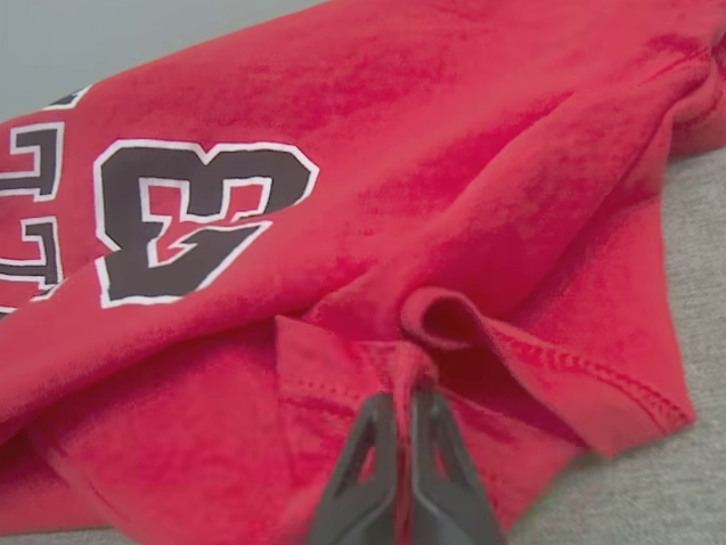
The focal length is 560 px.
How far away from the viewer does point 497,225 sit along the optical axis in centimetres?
11.9

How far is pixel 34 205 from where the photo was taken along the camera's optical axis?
0.212 m

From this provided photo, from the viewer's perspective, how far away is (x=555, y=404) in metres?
0.103

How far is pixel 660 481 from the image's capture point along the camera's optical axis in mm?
98

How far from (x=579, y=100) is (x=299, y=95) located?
0.102 m

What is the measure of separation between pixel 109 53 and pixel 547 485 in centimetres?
69.8

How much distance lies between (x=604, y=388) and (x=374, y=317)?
0.047 metres

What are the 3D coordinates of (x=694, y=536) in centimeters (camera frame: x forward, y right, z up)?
(9.0, 5.8, -4.6)

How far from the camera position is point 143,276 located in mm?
152

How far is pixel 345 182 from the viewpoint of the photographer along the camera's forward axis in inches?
6.36

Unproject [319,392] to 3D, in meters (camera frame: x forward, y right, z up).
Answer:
(0.110, -0.009, -0.024)

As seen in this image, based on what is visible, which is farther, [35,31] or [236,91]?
[35,31]

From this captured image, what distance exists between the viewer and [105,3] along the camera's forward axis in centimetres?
63.0

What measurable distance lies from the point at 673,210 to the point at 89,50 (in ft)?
2.233

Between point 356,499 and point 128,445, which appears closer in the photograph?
point 356,499

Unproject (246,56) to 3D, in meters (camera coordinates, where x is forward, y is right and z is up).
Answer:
(0.207, -0.039, 0.073)

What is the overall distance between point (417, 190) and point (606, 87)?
0.055 metres

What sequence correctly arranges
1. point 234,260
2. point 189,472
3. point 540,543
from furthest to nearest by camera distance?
point 234,260
point 189,472
point 540,543

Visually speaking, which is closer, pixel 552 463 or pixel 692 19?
pixel 552 463

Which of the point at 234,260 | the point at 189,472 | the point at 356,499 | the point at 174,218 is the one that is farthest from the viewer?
the point at 174,218

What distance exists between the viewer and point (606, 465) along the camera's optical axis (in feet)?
0.341

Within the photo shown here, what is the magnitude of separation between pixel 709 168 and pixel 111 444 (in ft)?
0.545

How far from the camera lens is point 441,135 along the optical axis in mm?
153
